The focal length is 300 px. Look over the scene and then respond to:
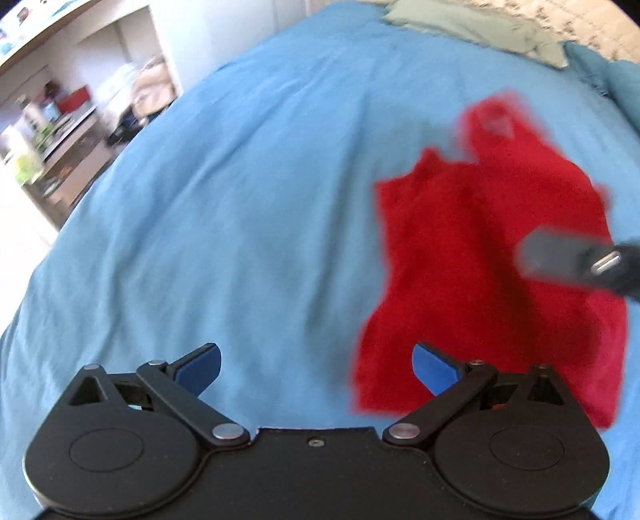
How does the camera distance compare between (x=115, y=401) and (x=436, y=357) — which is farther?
(x=436, y=357)

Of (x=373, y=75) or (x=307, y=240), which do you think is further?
(x=373, y=75)

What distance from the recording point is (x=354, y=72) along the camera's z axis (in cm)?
41.6

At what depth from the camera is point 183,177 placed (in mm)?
285

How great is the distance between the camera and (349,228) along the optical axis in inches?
9.65

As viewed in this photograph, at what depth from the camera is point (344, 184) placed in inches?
10.68

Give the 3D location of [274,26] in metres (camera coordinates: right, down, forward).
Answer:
(-0.167, -0.999, 0.864)

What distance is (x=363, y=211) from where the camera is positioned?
0.253 m

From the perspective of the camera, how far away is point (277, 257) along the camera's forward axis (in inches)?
9.12

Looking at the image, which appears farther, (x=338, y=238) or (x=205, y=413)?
(x=338, y=238)

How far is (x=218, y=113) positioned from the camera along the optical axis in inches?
13.63

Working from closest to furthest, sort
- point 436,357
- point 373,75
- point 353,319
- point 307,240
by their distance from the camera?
point 436,357
point 353,319
point 307,240
point 373,75

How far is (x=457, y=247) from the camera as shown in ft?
0.720

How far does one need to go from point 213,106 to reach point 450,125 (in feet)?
1.070

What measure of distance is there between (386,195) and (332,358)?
6.07 inches

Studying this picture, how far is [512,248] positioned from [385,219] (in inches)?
4.51

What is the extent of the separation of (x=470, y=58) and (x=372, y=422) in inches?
30.49

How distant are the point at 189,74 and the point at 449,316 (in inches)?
30.04

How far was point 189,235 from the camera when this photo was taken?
24.7 centimetres

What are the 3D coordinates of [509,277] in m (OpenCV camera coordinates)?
(0.150, 0.000, 0.198)

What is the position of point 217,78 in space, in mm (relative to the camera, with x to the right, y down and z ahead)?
(-169, -340, 407)

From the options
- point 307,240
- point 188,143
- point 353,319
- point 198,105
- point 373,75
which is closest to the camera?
point 353,319

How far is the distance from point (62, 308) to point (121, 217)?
0.110 m
